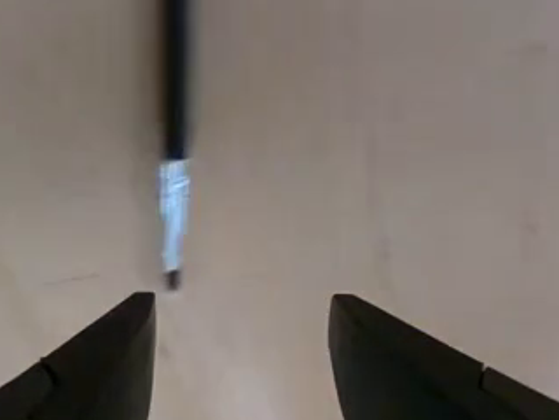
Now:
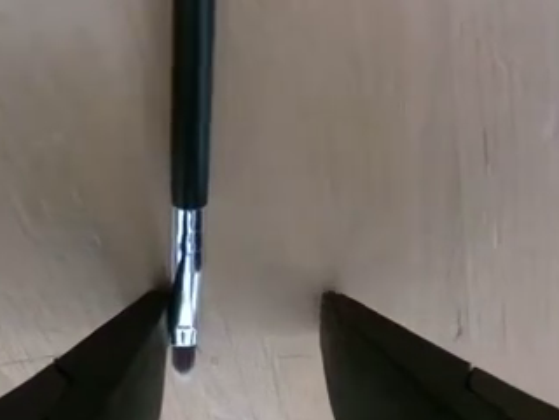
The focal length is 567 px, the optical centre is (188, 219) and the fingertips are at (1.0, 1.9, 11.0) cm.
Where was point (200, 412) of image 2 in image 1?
[187, 323]
